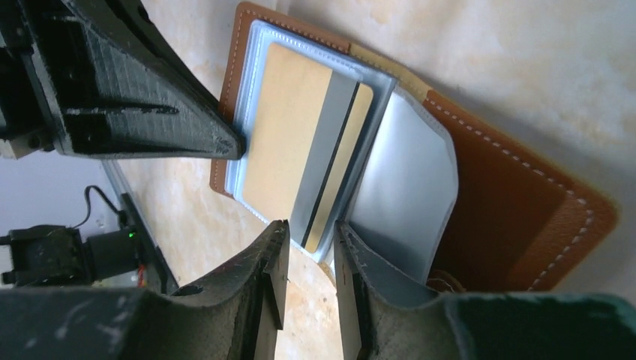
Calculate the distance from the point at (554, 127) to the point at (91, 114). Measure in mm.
Around 189 millimeters.
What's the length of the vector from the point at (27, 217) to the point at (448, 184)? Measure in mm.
Around 835 millimeters.
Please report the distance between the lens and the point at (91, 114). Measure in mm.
Around 157 millimeters.
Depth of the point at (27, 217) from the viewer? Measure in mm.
Around 646 millimeters.
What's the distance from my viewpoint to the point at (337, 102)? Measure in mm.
Around 124 millimeters.
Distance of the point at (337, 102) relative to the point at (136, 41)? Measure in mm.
Around 98 millimeters.
